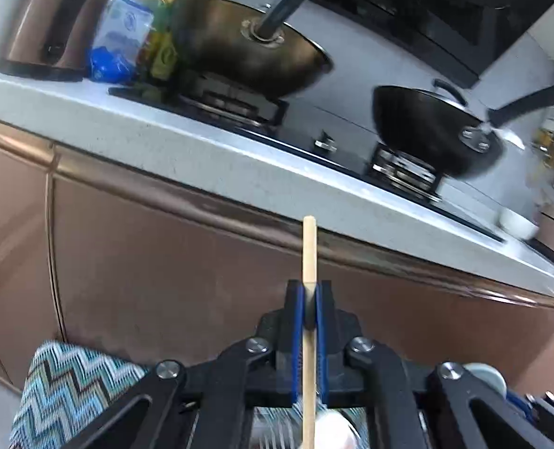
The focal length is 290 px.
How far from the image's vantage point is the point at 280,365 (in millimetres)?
75

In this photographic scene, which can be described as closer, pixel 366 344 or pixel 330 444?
pixel 366 344

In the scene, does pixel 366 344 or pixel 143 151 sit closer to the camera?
pixel 366 344

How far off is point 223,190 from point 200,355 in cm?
24.1

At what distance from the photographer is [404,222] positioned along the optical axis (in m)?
0.286

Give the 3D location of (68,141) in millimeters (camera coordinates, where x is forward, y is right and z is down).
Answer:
(222, -208, -77)

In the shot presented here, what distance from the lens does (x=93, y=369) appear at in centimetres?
31.4

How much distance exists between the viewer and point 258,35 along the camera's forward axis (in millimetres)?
327

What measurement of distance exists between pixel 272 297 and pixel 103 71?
45.2 cm

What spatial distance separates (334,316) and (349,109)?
31.83 inches

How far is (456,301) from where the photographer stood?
1.191 ft

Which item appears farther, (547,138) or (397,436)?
(547,138)

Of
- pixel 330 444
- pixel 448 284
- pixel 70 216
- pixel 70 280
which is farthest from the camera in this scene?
pixel 448 284

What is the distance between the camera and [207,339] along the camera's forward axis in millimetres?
346

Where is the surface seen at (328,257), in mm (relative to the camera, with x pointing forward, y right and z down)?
(303, 54, 36)

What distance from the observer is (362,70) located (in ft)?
2.426

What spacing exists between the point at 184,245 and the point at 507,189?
4.139 feet

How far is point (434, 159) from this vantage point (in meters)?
0.488

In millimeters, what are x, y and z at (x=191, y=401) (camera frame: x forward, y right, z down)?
(68, -25, 50)

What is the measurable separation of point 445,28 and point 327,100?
0.429 m

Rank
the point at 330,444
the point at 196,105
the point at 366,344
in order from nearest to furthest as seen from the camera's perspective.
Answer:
the point at 366,344
the point at 330,444
the point at 196,105

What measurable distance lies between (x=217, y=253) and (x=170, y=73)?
56.2cm

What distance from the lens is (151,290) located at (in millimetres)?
307
